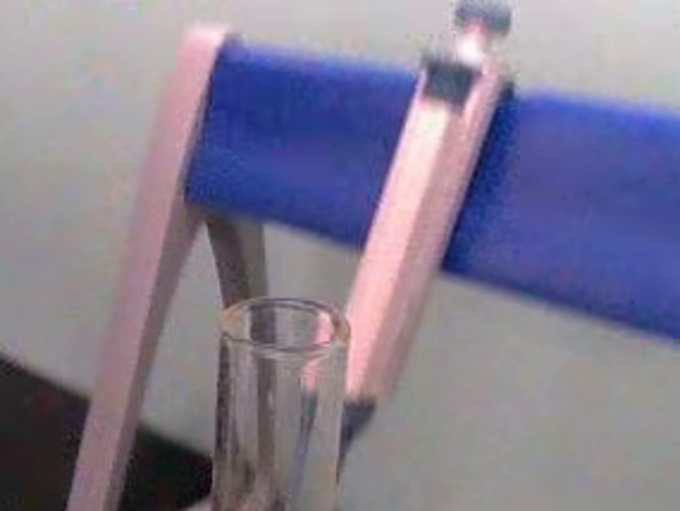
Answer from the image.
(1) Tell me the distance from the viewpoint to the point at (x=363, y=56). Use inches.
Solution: I'd say 19.1 inches.
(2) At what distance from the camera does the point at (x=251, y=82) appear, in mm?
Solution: I'd say 386 millimetres.
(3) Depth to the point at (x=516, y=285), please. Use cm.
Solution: It's 32.5 centimetres away.
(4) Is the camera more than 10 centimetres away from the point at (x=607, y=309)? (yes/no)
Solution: yes
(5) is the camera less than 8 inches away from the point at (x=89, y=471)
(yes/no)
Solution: no
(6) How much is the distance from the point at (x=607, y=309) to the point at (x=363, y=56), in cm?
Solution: Somewhere around 22.2 centimetres.
